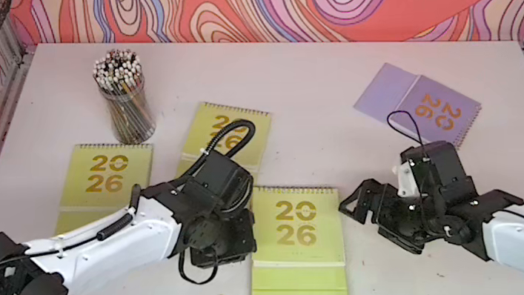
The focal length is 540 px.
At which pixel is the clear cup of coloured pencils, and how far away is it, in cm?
(119, 74), 92.7 cm
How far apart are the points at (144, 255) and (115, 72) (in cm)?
42.3
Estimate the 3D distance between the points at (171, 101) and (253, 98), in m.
0.17
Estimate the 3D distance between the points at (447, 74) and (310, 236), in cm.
51.9
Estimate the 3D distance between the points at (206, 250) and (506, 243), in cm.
37.5
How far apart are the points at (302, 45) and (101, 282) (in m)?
0.83
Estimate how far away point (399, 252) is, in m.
0.92
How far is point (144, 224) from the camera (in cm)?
58.4
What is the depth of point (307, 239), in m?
0.90
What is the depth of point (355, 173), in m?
1.02
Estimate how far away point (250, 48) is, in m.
1.25
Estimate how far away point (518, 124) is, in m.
1.09
